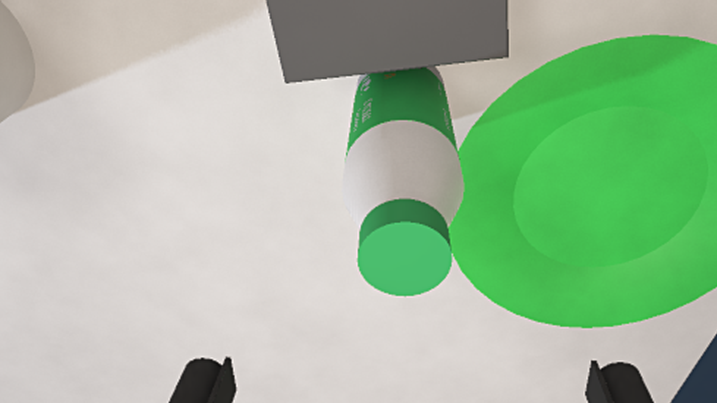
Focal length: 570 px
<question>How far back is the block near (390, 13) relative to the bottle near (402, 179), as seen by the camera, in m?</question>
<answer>roughly 0.032 m</answer>
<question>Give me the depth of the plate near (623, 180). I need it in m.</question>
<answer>roughly 0.311 m</answer>
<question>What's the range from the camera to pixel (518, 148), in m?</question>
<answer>roughly 0.299 m</answer>
